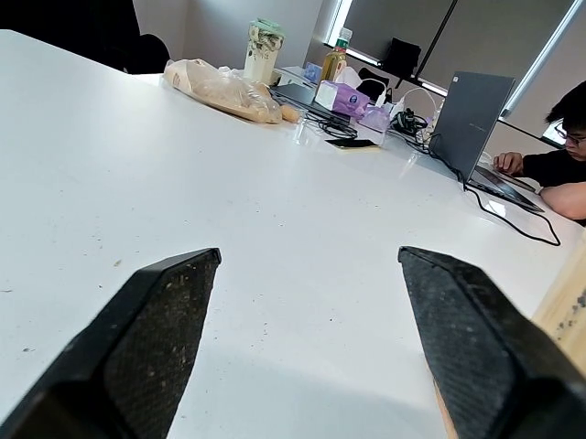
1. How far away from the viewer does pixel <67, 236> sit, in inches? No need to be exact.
That's 6 in.
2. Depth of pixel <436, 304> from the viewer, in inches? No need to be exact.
Roughly 3 in.
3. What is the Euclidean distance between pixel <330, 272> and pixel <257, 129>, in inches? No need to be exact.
roughly 13 in
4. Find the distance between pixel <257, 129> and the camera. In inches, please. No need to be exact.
I'd estimate 19 in.
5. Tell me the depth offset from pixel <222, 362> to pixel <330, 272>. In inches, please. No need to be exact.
Around 3 in deeper.
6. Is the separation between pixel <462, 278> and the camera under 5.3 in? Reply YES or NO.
YES
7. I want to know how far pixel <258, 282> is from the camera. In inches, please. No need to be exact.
7 in from the camera.
